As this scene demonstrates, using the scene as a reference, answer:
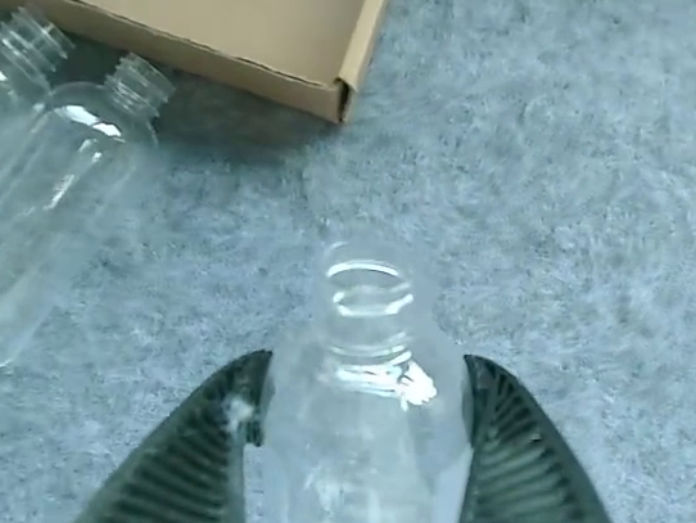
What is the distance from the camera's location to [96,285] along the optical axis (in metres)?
0.213

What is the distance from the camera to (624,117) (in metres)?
0.223

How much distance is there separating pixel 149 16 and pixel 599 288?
0.197m

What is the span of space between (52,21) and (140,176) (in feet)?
0.203

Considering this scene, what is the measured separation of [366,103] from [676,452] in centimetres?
17.6

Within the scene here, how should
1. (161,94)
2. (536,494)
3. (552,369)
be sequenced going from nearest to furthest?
(536,494) → (161,94) → (552,369)

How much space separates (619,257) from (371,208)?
9.7 cm

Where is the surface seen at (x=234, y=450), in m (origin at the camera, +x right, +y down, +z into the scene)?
(-0.019, 0.032, 0.100)

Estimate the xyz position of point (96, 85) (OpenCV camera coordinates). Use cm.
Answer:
(-9.3, -6.5, 21.9)

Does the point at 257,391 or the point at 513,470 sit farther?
the point at 257,391

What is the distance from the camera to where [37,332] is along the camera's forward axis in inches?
8.33

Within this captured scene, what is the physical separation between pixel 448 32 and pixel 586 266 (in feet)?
0.342

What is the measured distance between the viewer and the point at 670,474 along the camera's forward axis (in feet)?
0.702

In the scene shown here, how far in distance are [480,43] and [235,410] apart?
177 mm

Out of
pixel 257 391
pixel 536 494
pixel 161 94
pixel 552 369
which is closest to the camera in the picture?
pixel 536 494

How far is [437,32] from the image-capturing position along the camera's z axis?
8.77 inches

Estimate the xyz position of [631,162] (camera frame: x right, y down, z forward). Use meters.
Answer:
(0.110, -0.038, 0.221)

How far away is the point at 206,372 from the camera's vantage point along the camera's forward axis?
8.36 inches

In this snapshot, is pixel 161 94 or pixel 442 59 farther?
pixel 442 59

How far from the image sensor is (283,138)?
0.219 meters

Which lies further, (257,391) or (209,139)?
(209,139)

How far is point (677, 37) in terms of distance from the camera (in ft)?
0.740

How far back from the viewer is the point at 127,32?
19.1 centimetres
